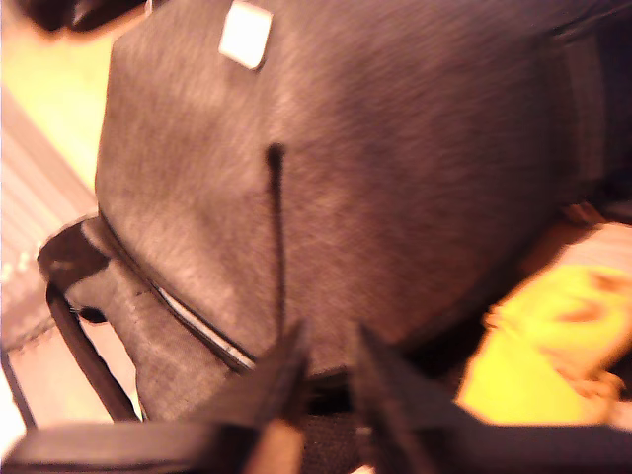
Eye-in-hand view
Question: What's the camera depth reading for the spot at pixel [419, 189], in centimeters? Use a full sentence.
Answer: The spot at pixel [419, 189] appears at a camera distance of 26.0 centimetres.

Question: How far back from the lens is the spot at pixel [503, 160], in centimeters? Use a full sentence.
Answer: Along the camera's viewing axis, the spot at pixel [503, 160] is 27.3 centimetres out.

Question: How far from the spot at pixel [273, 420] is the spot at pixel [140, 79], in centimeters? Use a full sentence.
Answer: The 3D distance between the spot at pixel [140, 79] and the spot at pixel [273, 420] comes to 27.7 centimetres.

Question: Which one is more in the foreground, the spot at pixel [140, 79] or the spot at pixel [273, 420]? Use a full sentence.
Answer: Depth-wise, of the spot at pixel [140, 79] and the spot at pixel [273, 420], the nearer is the spot at pixel [273, 420].

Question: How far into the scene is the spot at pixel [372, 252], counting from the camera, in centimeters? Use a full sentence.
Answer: The distance between the lens and the spot at pixel [372, 252] is 25.7 centimetres.

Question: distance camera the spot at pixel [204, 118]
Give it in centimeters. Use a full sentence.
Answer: In this image, the depth of the spot at pixel [204, 118] is roughly 28.7 centimetres.

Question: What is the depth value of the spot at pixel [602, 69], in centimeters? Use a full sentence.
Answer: The distance from the camera to the spot at pixel [602, 69] is 29.3 centimetres.

